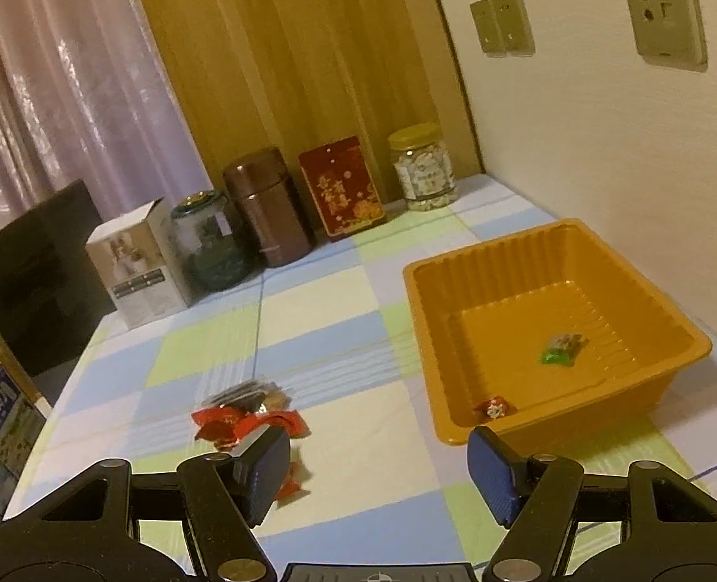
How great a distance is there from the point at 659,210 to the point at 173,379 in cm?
62.9

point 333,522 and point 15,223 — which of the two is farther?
point 15,223

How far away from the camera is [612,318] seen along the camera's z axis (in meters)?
0.410

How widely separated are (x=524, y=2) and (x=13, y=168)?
6.002ft

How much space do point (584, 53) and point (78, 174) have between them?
176.8cm

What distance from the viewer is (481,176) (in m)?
0.889

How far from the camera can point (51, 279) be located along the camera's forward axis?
0.925m

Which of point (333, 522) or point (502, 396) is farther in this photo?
point (502, 396)

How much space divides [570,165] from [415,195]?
12.24 inches

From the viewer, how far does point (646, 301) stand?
0.347 metres

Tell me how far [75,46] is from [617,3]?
1.754 meters

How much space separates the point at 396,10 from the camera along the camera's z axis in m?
0.745

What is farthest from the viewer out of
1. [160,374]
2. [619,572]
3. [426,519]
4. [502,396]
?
[160,374]

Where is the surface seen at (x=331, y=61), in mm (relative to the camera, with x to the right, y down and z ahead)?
(-50, -413, 775)

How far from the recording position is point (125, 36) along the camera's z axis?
1.353m

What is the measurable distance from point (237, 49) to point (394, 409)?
0.674 metres

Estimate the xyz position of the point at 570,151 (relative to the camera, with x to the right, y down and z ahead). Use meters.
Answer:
(0.268, -0.182, 0.540)

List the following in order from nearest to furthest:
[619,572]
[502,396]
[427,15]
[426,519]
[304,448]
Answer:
[619,572] → [426,519] → [502,396] → [304,448] → [427,15]

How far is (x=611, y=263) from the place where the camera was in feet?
1.331

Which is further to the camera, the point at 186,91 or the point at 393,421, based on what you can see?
the point at 186,91

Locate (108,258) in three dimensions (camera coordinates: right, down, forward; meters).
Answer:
(-0.437, -0.063, 0.739)

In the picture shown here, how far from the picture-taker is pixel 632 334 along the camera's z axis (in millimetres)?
374

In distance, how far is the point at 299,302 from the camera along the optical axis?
684mm
